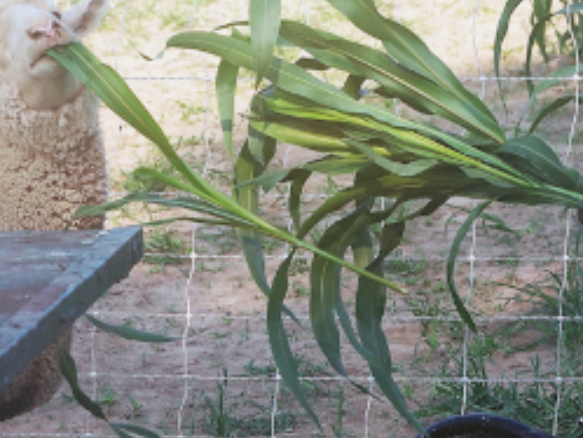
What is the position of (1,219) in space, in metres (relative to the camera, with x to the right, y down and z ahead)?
(-0.59, 0.00, 3.26)

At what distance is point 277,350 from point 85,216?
61 centimetres

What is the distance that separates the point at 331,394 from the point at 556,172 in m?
1.84

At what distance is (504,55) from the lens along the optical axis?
7.12 metres

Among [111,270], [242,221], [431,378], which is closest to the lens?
[111,270]

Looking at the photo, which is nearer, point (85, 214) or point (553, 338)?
point (85, 214)

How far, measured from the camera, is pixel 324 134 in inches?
112

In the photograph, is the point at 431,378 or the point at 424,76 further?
the point at 431,378

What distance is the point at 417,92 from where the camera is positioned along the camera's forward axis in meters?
2.88

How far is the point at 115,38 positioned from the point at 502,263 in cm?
258

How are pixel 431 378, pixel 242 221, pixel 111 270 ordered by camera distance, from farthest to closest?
pixel 431 378
pixel 242 221
pixel 111 270

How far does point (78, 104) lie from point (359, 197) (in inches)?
26.7

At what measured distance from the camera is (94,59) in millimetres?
2884

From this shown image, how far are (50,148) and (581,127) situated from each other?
350cm

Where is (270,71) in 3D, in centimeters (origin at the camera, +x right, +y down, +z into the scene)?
(-4, -26, 275)

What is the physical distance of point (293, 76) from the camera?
2774mm

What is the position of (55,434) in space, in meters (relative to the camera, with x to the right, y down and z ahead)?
(-0.63, 0.58, 4.27)

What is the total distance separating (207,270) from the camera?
558cm

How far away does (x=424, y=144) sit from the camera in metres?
2.76

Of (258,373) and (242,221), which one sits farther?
(258,373)

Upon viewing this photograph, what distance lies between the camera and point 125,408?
14.6ft

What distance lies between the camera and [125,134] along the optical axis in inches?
271

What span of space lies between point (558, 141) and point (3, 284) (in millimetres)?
4394
